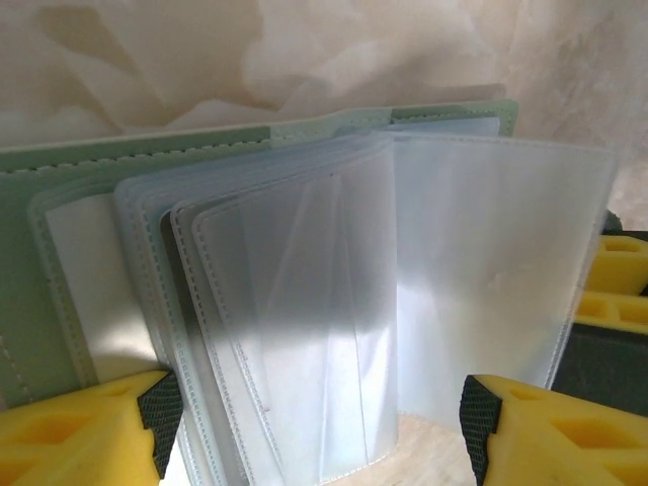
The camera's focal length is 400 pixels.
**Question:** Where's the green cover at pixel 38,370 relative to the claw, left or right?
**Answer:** Left.

